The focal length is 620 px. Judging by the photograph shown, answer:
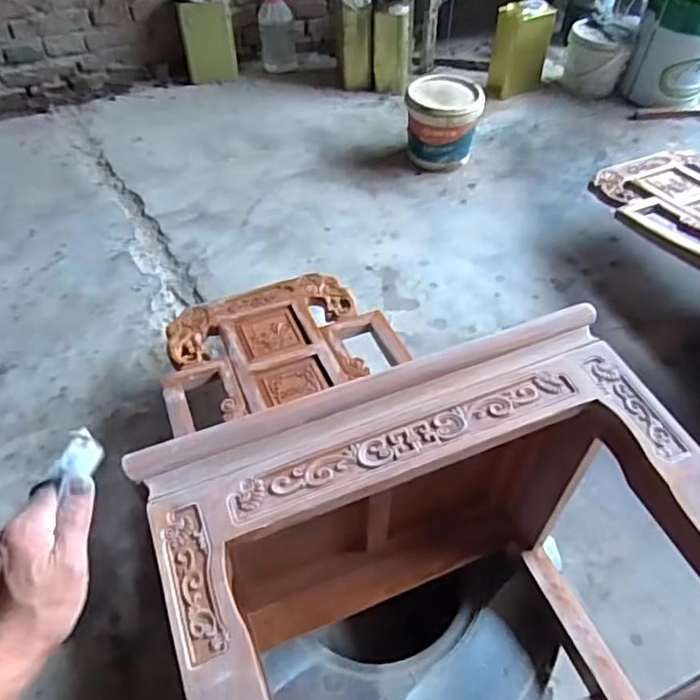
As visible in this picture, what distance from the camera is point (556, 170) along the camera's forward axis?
1.70 m

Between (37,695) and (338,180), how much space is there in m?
1.26

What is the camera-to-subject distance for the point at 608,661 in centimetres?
73.5

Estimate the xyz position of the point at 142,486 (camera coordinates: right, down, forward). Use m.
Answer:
(-0.163, 0.108, 0.495)

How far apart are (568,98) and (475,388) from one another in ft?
5.58

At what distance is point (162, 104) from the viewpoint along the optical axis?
1870 mm

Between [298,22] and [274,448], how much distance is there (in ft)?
6.50

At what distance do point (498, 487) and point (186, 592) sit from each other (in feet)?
1.57

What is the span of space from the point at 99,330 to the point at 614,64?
1.63 meters

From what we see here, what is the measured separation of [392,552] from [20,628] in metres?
0.52

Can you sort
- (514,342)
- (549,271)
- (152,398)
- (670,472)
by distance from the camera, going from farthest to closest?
(549,271)
(152,398)
(514,342)
(670,472)

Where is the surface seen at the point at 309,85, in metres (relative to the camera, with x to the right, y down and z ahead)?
(-0.131, -0.853, 1.993)

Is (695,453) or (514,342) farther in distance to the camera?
(514,342)

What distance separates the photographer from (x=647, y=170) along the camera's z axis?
144.3cm

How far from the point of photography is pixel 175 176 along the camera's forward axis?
1650mm

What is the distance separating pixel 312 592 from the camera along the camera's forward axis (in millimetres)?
797

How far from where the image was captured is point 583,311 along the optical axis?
0.60 meters

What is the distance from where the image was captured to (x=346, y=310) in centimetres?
117.4

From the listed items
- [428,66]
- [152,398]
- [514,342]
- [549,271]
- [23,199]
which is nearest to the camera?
[514,342]

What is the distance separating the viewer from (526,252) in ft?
4.80

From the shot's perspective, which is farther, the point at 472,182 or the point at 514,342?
the point at 472,182

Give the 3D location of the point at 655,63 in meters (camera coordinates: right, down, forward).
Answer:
(0.899, -0.842, 1.802)

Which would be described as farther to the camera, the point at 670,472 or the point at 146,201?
the point at 146,201
